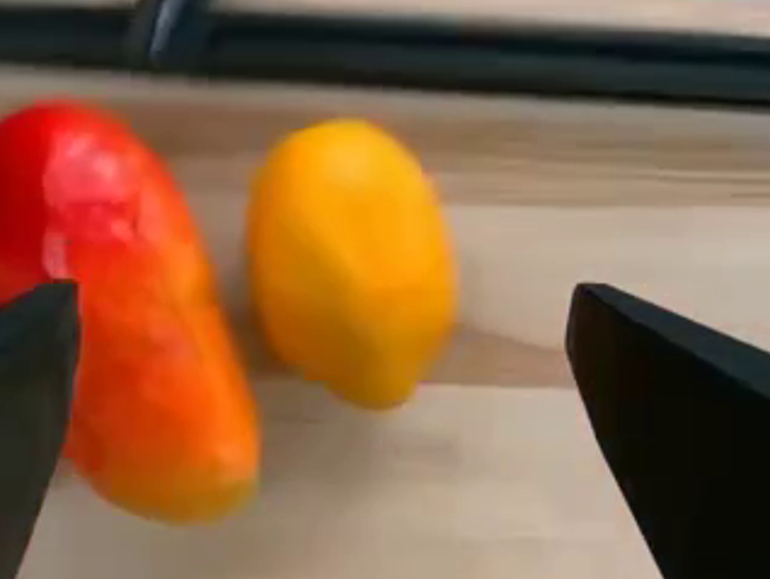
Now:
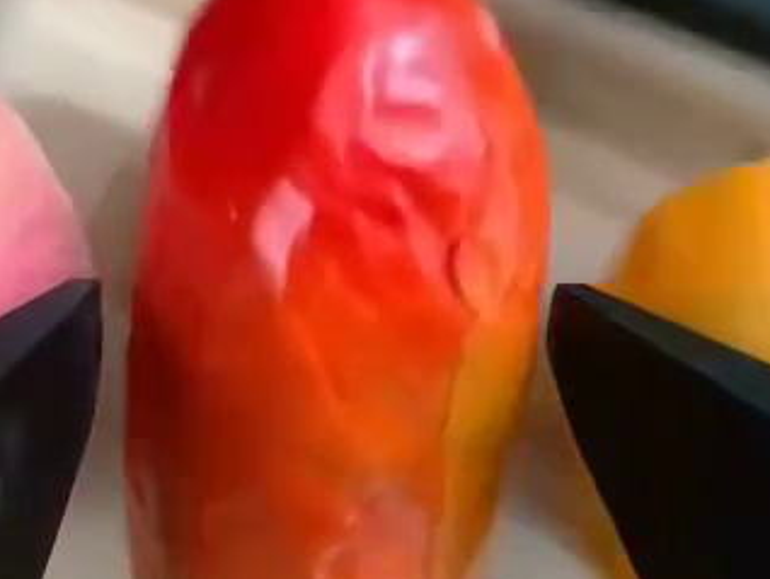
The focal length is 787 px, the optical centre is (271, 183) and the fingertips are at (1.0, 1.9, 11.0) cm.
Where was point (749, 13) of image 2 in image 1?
[280, 61]
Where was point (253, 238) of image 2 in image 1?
[44, 266]
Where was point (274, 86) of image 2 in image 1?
[20, 193]
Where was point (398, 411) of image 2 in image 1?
[144, 301]
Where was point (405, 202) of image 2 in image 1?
[103, 215]
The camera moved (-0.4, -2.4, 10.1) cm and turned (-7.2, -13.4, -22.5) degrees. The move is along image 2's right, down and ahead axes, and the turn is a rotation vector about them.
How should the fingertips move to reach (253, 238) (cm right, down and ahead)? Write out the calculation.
Match in image 1: (44, 266)
Lens distortion: small
With the camera's turn undone = (44, 266) rotated by (7.2, 13.4, 22.5) degrees = (235, 113)
Shift in y = 113 - 238 = -125 px
Pixels from centre = 113 - 183 = -70 px
Depth = (focal length * move down - pixels from centre * move ahead) / shift = (787 * (-2.4) - (-70) * 10.1) / (-125) = (-1888.8 - (-707)) / (-125) = -1181.8 / (-125) = 9.5 cm
Right of the camera = (x - centre x) * depth / focal length = (253 - 271) * 9.5 / 787 = -0.2 cm
Down from the camera = (y - centre y) * depth / focal length = (238 - 183) * 9.5 / 787 = 0.7 cm
From the fingertips = (right, down, depth) - fingertips = (-0.2, 0.7, 9.5) - (1.0, 1.9, 11.0) = (-1.2, -1.2, -1.5) cm
Between the fingers? maybe
